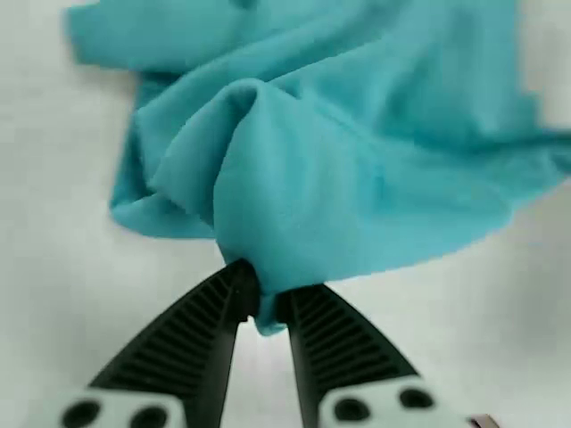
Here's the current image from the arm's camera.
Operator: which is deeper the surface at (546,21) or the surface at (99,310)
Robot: The surface at (99,310).
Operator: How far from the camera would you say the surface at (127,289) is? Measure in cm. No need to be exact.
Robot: About 23 cm.
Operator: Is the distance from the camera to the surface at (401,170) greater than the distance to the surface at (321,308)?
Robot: Yep.
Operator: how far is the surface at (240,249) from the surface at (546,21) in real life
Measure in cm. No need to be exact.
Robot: About 18 cm.
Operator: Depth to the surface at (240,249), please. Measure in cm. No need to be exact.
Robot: About 13 cm.
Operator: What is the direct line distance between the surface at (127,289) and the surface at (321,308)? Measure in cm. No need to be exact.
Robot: About 16 cm.
